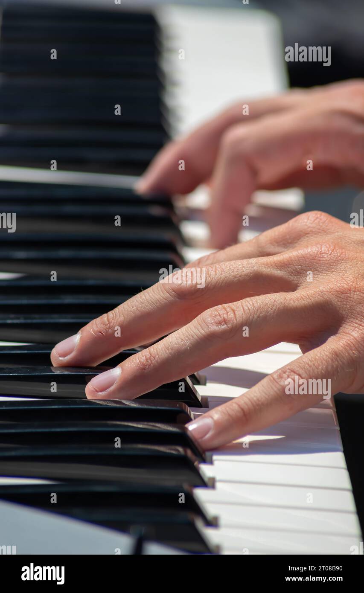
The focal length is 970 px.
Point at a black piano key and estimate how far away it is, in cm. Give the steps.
Location: (94, 217)
Endpoints: (1, 207), (177, 221)
Apparent size = √((177 - 1)² + (221 - 207)²) = 177 px
True size ≈ 7.6 cm
Depth = focal length × true size / apparent size = 970 × 7.6 / 177 = 41.6 cm
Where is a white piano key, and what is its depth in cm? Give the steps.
Location: (278, 495)
Endpoints: (194, 491), (353, 500)
Apparent size = √((353 - 194)² + (500 - 491)²) = 159 px
True size ≈ 4.7 cm
Depth = focal length × true size / apparent size = 970 × 4.7 / 159 = 28.7 cm
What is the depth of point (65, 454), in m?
0.29
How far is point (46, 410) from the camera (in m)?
0.31
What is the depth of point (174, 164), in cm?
45.6
